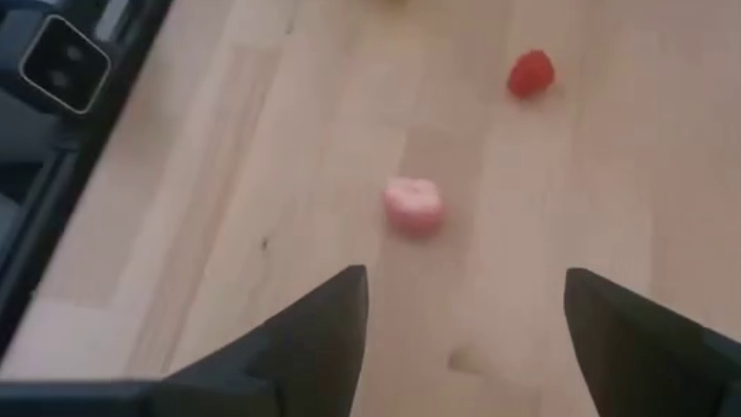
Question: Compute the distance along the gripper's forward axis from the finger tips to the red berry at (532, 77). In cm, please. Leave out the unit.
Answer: 18.0

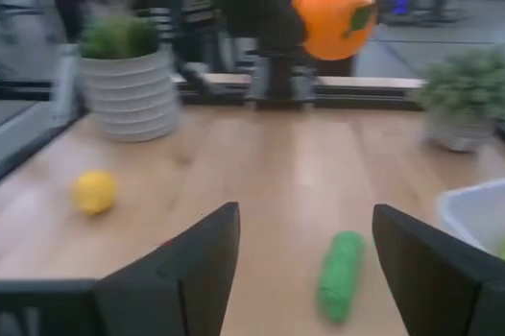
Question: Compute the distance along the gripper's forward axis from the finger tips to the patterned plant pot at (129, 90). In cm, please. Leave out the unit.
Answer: 34.7

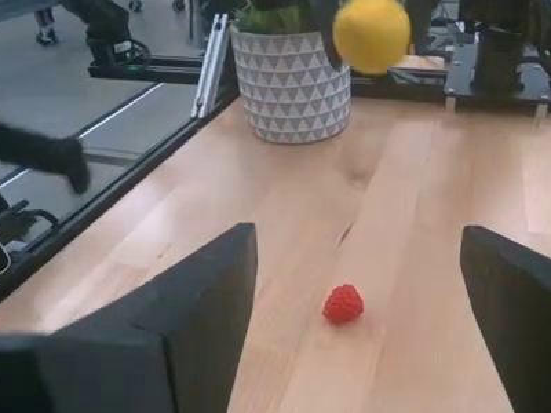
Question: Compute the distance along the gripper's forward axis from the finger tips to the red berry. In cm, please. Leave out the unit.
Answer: 15.0

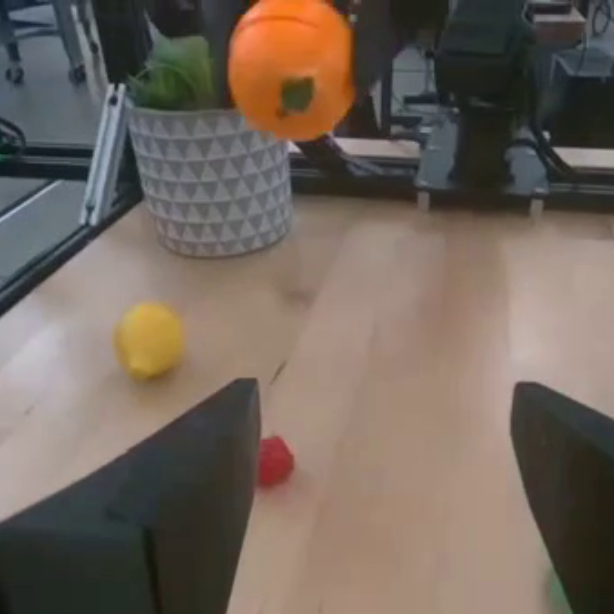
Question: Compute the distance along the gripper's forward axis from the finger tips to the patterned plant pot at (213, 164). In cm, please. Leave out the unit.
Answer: 38.0

